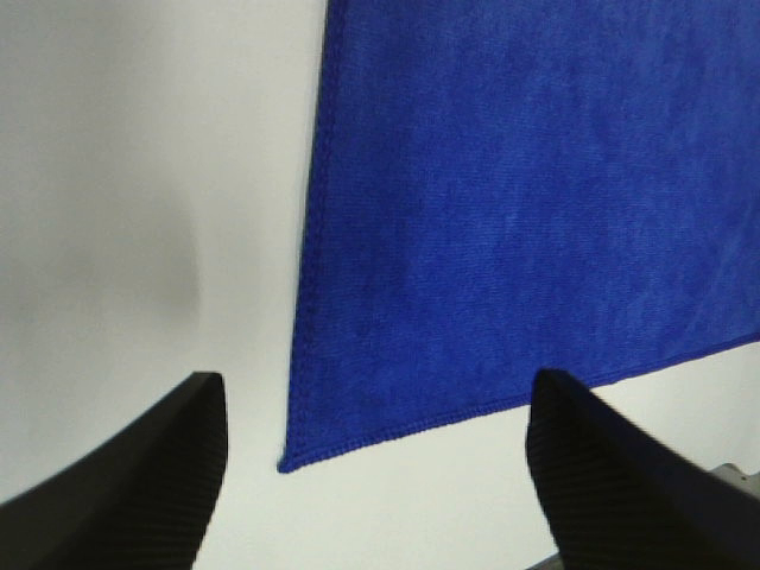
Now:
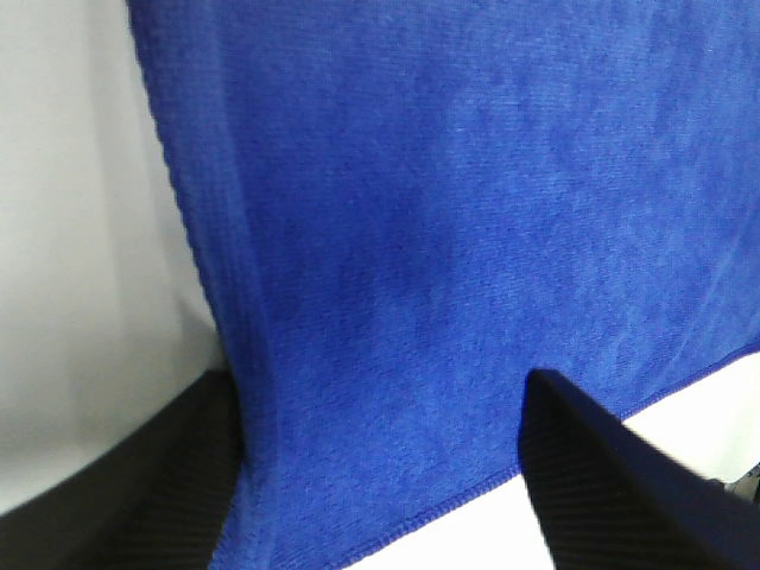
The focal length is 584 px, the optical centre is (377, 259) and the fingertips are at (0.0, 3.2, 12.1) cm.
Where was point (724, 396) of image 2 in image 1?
[736, 376]
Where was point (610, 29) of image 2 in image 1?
[634, 41]
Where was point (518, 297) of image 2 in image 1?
[567, 238]
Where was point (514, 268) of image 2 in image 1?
[564, 214]
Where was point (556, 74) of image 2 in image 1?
[596, 69]
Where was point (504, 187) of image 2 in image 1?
[558, 147]
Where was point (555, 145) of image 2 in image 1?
[595, 122]
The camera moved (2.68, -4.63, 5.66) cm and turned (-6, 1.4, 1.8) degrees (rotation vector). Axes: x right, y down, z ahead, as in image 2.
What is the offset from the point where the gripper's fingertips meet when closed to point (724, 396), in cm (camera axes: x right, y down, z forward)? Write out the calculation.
In image 1: (736, 376)
Lens distortion: small
Without the rotation = (736, 376) rotated by (6, -1.4, -1.8) degrees = (714, 302)
Shift in y = 302 - 396 = -94 px
Pixels from centre = 302 - 259 = 43 px
Depth = (focal length * move down - pixels from centre * move ahead) / shift = (584 * (-4.63) - 43 * 5.66) / (-94) = (-2703.92 - 243.38) / (-94) = -2947.3 / (-94) = 31.4 cm
Right of the camera ~ 18.5 cm
Down from the camera ~ 7.2 cm
Offset = (right, down, depth) - fingertips = (18.5, 7.2, 31.4) - (0.0, 3.2, 12.1) = (18.5, 4.0, 19.3) cm
Would the fingertips close on that exact spot? no
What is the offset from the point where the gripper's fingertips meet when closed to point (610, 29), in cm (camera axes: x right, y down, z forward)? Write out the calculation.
In image 1: (634, 41)
Lens distortion: small
Without the rotation = (634, 41) rotated by (6, -1.4, -1.8) degrees = (621, -37)
Shift in y = -37 - 29 = -66 px
Pixels from centre = -37 - 259 = -296 px
Depth = (focal length * move down - pixels from centre * move ahead) / shift = (584 * (-4.63) - (-296) * 5.66) / (-66) = (-2703.92 - (-1675.36)) / (-66) = -1028.56 / (-66) = 15.6 cm
Right of the camera = (x - centre x) * depth / focal length = (610 - 377) * 15.6 / 584 = 6.2 cm
Down from the camera = (y - centre y) * depth / focal length = (29 - 259) * 15.6 / 584 = -6.1 cm
Offset = (right, down, depth) - fingertips = (6.2, -6.1, 15.6) - (0.0, 3.2, 12.1) = (6.2, -9.3, 3.5) cm
Would the fingertips close on that exact spot? no
